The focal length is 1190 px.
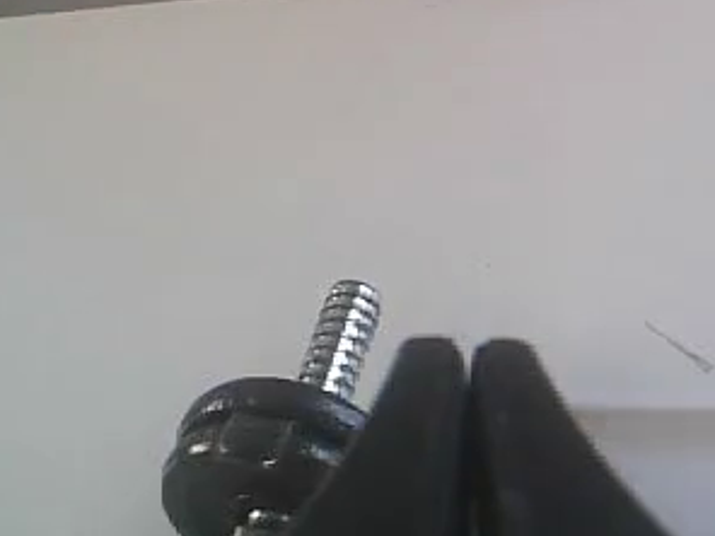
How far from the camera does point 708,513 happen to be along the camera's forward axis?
472mm

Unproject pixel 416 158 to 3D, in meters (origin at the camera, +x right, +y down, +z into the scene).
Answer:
(0.032, -0.059, 0.640)

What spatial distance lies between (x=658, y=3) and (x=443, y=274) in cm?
21.9

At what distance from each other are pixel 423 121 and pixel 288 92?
0.094 meters

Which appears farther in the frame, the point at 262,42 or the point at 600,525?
the point at 262,42

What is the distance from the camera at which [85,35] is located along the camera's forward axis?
798mm

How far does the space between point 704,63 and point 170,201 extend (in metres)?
0.303

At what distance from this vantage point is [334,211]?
2.070ft

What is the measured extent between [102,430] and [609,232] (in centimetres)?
25.6

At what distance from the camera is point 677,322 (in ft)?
1.739

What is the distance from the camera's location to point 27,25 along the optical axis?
82.3 centimetres

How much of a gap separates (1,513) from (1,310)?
12.4 cm

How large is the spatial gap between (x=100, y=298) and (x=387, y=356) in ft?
0.550

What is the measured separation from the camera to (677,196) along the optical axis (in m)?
0.574

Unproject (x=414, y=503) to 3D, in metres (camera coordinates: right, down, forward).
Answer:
(0.004, 0.017, 0.090)

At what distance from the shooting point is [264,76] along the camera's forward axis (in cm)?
72.0

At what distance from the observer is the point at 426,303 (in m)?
0.576

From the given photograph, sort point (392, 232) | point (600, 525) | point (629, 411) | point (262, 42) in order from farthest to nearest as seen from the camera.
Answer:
point (262, 42), point (392, 232), point (629, 411), point (600, 525)

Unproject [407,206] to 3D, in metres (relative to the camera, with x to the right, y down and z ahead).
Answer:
(0.026, -0.032, 0.619)

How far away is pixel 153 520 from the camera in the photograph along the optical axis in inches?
21.39

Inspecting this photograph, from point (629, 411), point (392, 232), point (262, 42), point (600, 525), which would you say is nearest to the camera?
point (600, 525)

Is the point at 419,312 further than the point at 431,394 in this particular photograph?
Yes

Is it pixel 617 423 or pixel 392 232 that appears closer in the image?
pixel 617 423
